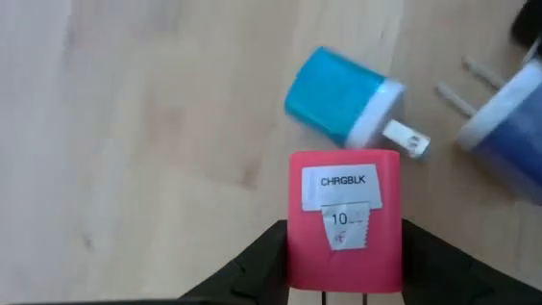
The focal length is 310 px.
If the photo is rotated 90 degrees clockwise, which ends up farther left: the red charger block at column 344, row 215 or the teal charger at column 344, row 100?
The red charger block
If the robot must leave behind whichever item appears nearer the bottom of the photo, which of the red charger block at column 344, row 215 or the teal charger does it take?
The teal charger
